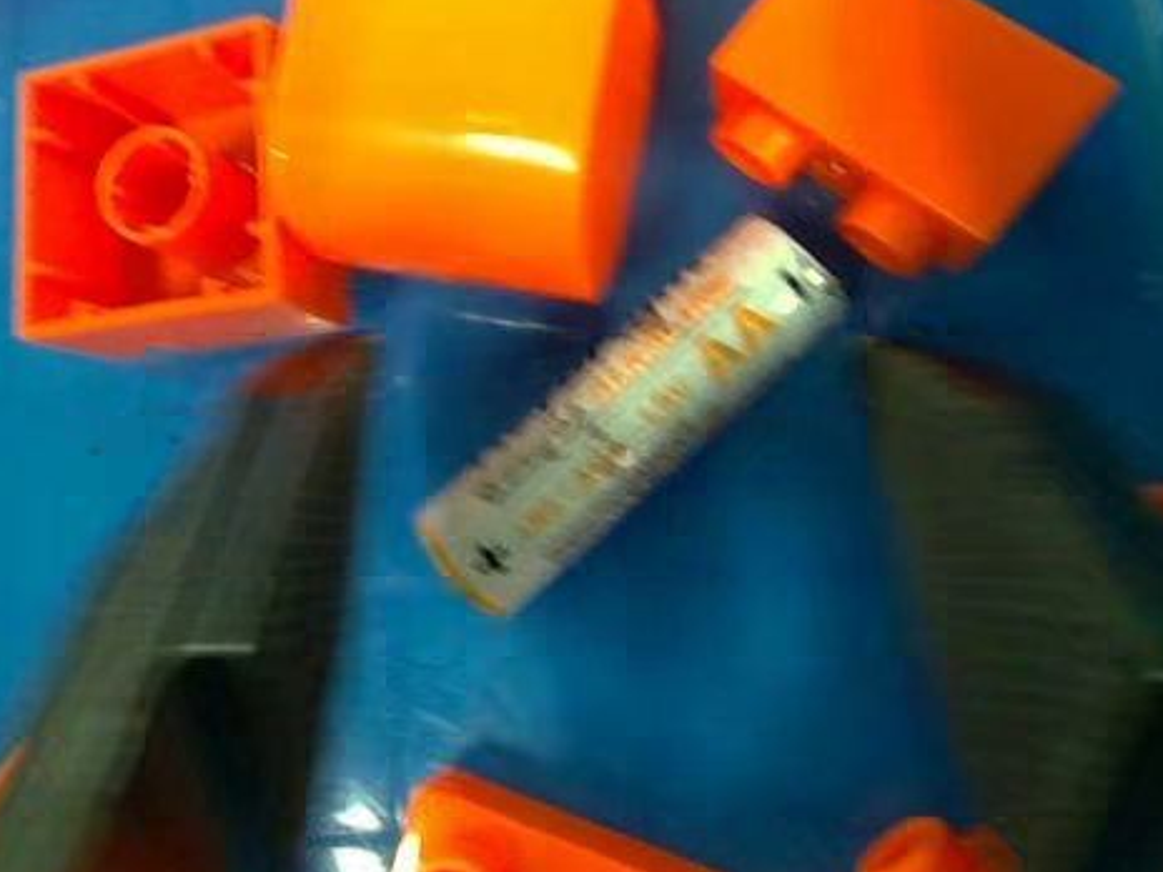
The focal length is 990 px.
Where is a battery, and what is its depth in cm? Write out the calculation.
Position in the image: (748, 309)
Opposite edges: (450, 577), (809, 254)
Size in pixels = √((809 − 450)² + (577 − 254)²) = 483 px
Real size ≈ 4.9 cm
Distance from the camera = focal length × real size / size in pixels = 990 × 4.9 / 483 = 10.0 cm
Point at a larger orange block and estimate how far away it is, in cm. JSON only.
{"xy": [457, 114], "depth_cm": 9.1}
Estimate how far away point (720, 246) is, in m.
0.104
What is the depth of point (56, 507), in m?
0.127
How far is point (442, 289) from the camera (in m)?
0.116
